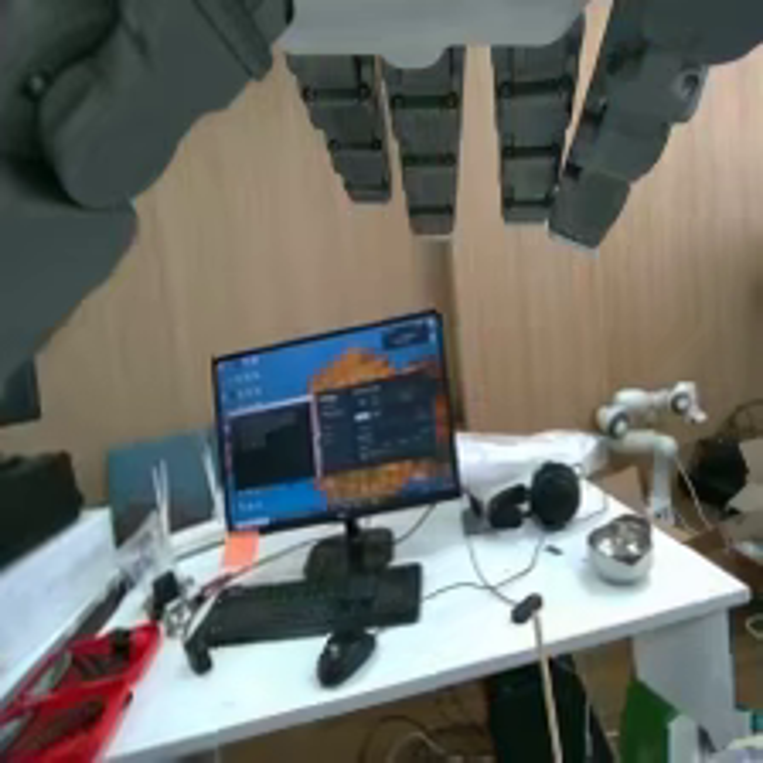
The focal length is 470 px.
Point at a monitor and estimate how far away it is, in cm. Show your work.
Location: (345, 424)
Opposite edges: (219, 441), (448, 407)
Apparent size = sqrt((448 - 219)^2 + (441 - 407)^2) = 232 px
True size: about 53.9 cm
Distance = focal length * true size / apparent size = 470 * 53.9 / 232 = 109.2 cm
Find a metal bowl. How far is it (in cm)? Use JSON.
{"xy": [621, 553], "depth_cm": 80.7}
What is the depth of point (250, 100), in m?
2.659
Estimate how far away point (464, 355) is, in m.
2.613
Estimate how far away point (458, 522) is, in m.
1.167
